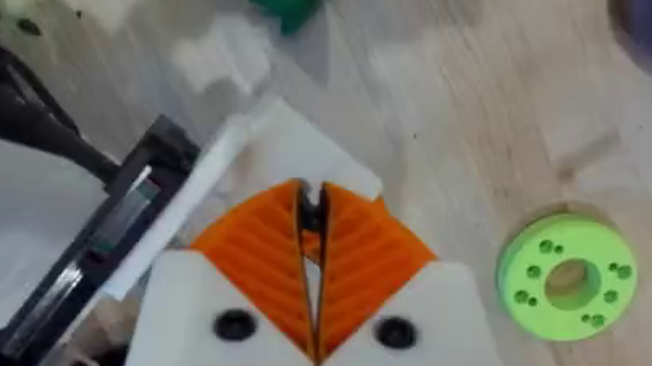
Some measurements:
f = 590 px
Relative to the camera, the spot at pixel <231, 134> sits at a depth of 18.7 cm.
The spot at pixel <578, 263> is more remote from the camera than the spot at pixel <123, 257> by 22.8 cm.
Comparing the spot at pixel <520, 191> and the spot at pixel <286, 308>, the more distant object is the spot at pixel <520, 191>.
